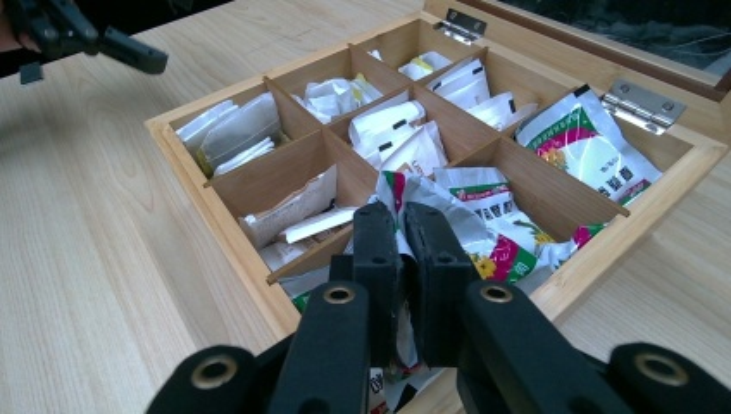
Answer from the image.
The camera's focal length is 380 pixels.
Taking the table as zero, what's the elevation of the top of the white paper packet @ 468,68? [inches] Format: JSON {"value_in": 2.8}
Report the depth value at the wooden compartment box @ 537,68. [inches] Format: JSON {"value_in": 9.6}
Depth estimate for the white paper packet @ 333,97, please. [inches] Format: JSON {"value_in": 10.0}
